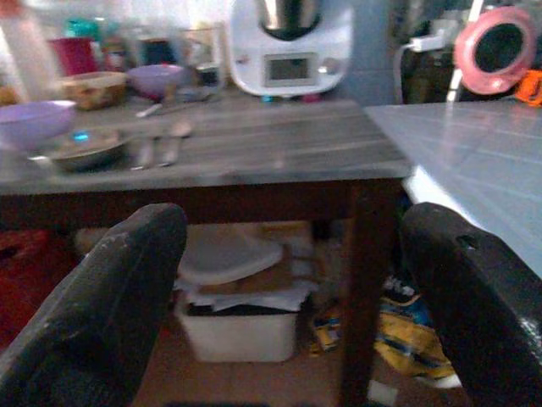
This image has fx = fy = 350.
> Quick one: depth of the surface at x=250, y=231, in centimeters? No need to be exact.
approx. 101 centimeters
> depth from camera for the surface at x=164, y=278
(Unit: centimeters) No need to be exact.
approx. 8 centimeters
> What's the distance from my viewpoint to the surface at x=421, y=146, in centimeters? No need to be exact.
approx. 47 centimeters
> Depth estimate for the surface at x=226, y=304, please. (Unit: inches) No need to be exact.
approx. 34 inches
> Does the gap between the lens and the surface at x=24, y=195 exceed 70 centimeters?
no
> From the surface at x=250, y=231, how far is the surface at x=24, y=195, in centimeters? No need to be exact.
approx. 63 centimeters
